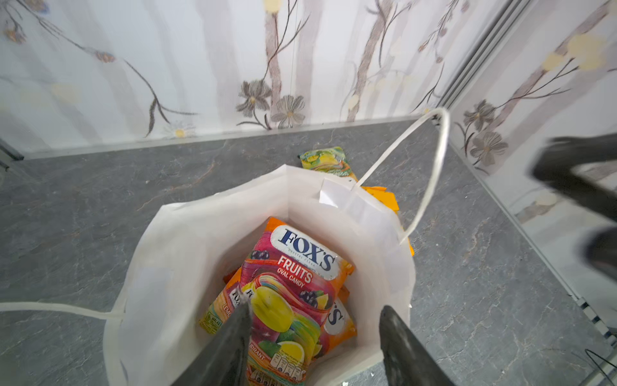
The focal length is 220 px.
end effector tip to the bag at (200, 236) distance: 18.9 centimetres
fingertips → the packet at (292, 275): 17.2 centimetres
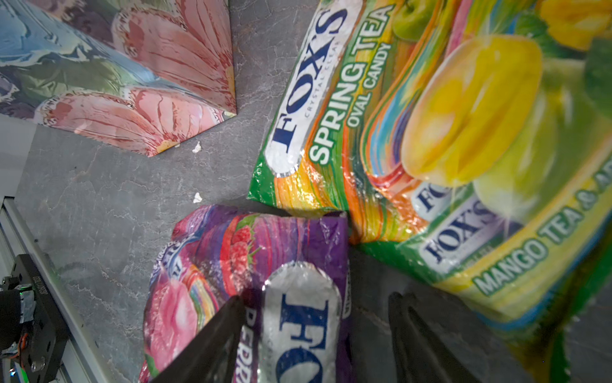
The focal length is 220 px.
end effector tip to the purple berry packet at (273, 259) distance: 2.6 centimetres
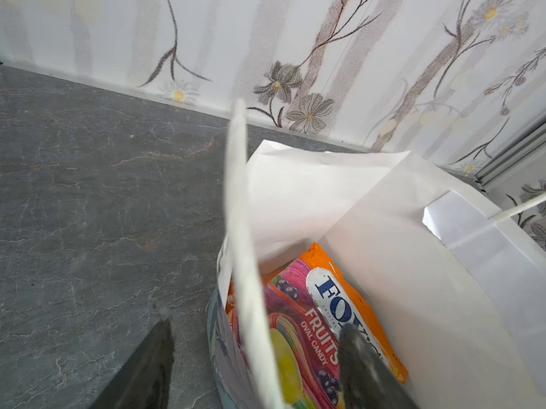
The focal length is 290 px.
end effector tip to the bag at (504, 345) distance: 21.6 centimetres
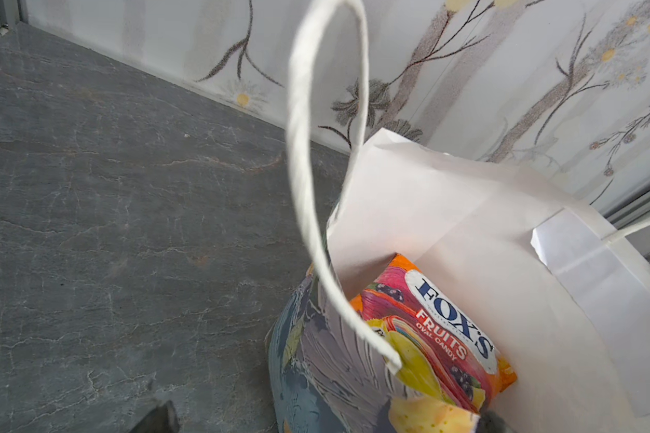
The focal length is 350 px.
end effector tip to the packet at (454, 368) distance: 18.0 centimetres
